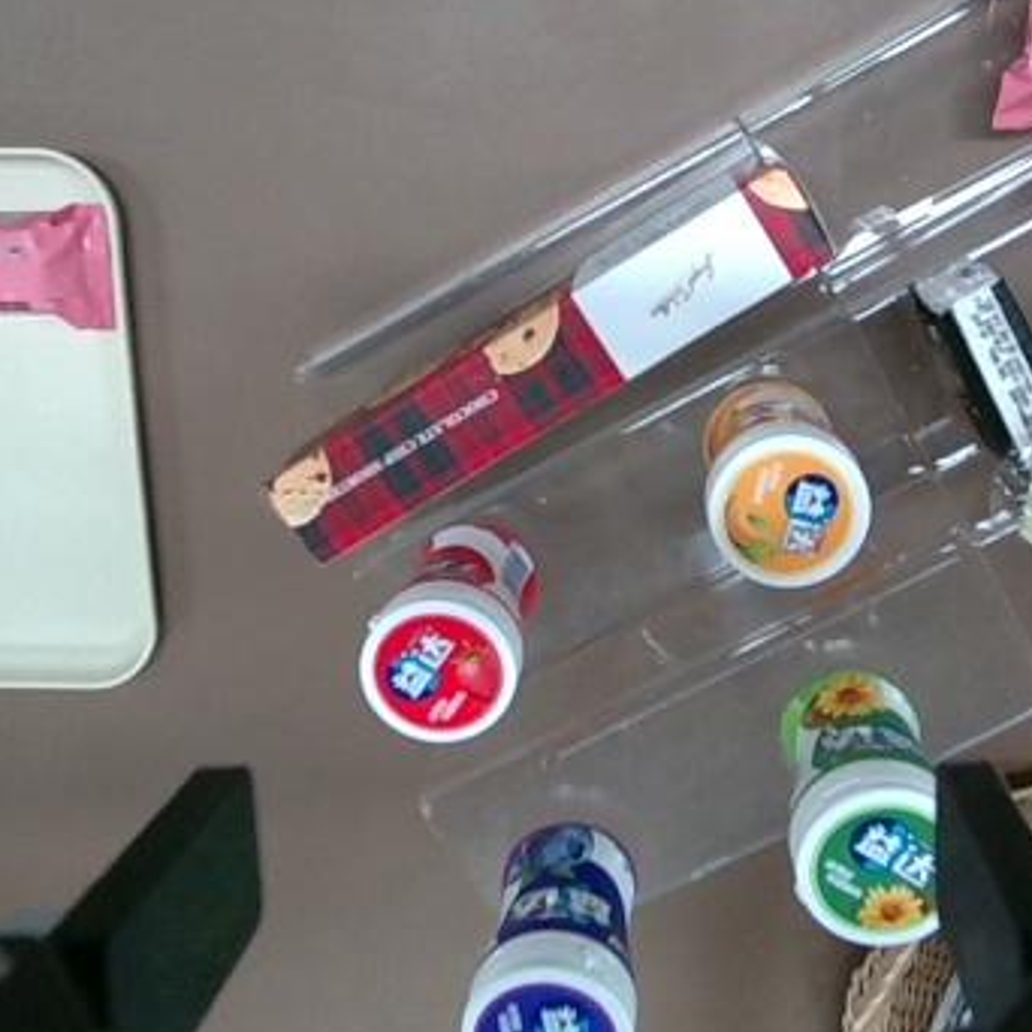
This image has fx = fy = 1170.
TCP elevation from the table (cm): 40.1
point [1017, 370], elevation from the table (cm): 14.2
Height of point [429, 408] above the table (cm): 11.1
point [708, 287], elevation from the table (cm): 11.1
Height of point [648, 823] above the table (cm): 14.9
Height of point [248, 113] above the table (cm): 0.0
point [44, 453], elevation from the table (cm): 0.0
